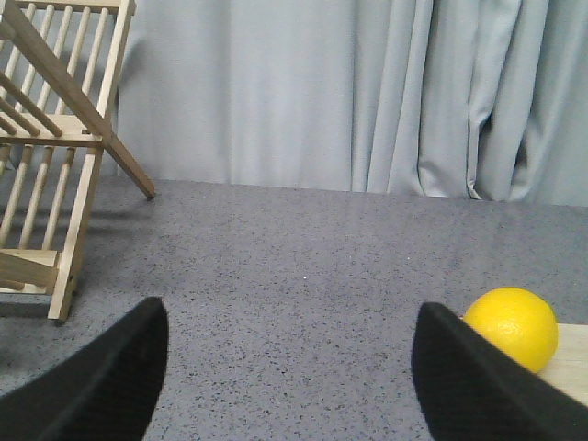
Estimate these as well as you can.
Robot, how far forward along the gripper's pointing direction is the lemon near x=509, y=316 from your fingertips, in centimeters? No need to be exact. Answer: approx. 20 centimeters
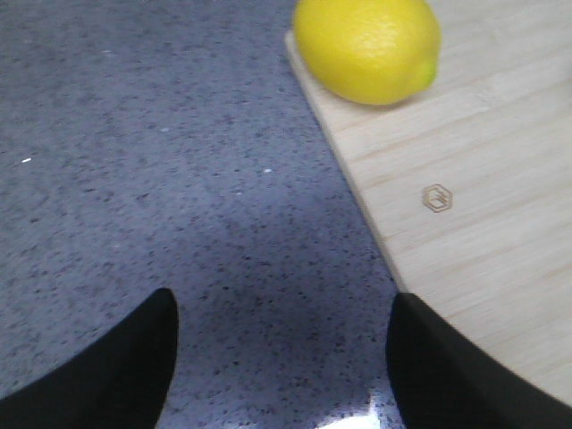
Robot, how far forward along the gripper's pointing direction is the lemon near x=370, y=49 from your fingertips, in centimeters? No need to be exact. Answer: approx. 14 centimeters
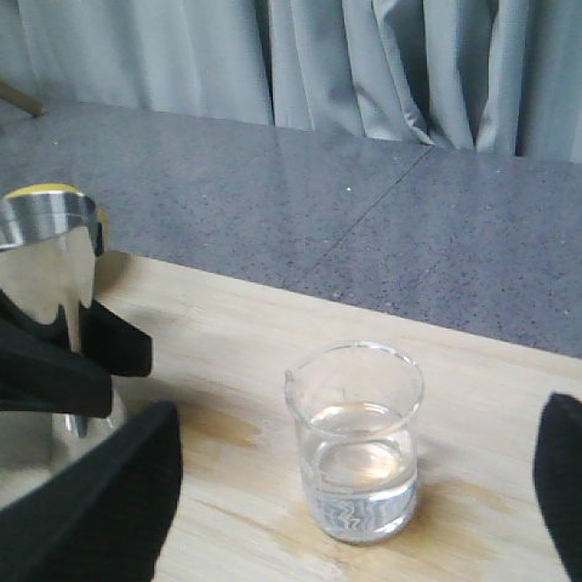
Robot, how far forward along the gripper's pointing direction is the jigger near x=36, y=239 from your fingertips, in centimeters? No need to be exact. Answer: approx. 10 centimeters
